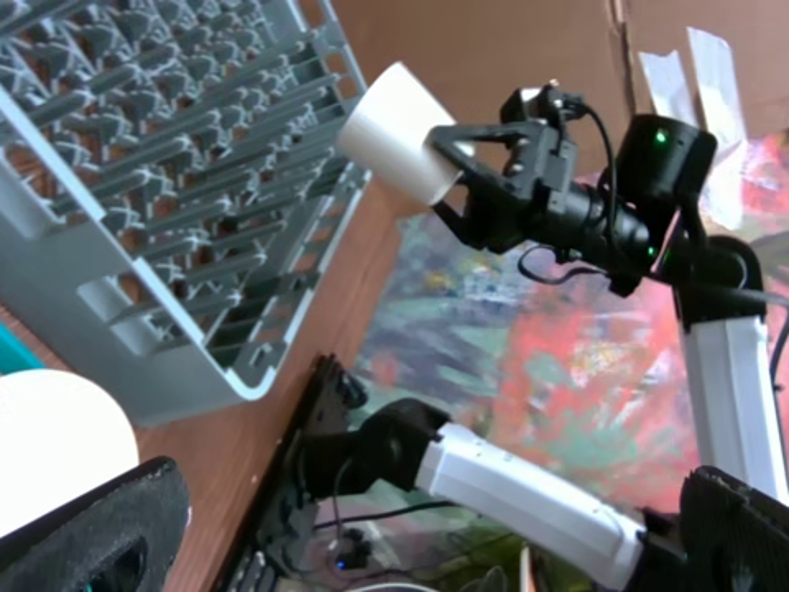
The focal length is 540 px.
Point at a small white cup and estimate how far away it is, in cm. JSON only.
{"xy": [398, 112], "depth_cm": 35.6}
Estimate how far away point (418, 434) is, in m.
0.45
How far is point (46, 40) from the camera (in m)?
0.38
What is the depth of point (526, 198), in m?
0.36
